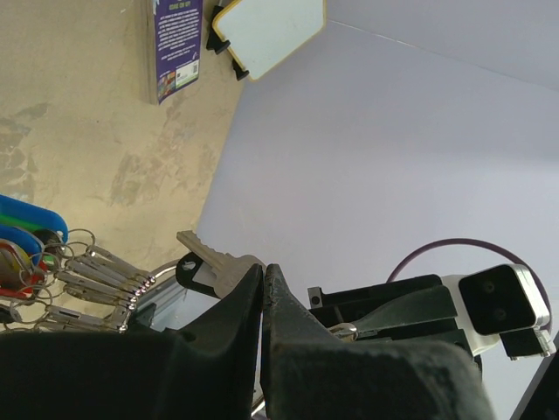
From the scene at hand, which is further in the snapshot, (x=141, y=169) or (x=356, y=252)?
(x=356, y=252)

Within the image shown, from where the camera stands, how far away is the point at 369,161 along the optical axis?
2.753 ft

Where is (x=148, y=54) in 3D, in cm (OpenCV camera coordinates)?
(-17.0, -19.8, 42.2)

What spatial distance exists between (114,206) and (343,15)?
2.118ft

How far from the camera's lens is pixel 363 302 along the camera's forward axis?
0.235m

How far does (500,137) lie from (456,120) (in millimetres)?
109

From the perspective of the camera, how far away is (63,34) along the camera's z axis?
31.7 cm

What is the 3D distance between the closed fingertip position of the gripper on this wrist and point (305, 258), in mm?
752

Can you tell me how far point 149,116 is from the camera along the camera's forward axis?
50.0cm

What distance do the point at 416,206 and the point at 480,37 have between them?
37.9cm

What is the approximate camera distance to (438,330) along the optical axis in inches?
8.50

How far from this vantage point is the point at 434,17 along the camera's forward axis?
654mm

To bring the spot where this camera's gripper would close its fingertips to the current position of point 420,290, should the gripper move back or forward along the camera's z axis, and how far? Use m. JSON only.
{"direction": "forward", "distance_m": 0.077}

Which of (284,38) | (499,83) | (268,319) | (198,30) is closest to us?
(268,319)

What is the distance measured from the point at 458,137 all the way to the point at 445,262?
0.305 m

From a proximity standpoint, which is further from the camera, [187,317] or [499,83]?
[187,317]

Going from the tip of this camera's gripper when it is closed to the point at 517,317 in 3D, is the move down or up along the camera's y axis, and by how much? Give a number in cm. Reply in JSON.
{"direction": "down", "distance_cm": 4.3}

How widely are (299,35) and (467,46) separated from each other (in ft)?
1.181

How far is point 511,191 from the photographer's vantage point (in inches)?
31.39

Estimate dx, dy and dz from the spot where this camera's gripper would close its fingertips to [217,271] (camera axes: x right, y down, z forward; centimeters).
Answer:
(-2.3, 0.2, 1.0)

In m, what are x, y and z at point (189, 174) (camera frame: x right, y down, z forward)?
(-0.199, -0.082, 0.720)

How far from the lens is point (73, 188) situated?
40.4 cm

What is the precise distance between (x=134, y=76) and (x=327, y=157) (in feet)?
1.697

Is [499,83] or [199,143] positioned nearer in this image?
[199,143]

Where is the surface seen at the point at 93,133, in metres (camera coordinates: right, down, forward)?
(-0.227, -0.095, 0.402)

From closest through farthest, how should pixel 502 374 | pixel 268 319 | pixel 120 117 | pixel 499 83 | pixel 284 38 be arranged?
pixel 268 319 → pixel 120 117 → pixel 284 38 → pixel 499 83 → pixel 502 374

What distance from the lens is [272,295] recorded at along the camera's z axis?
0.102 meters
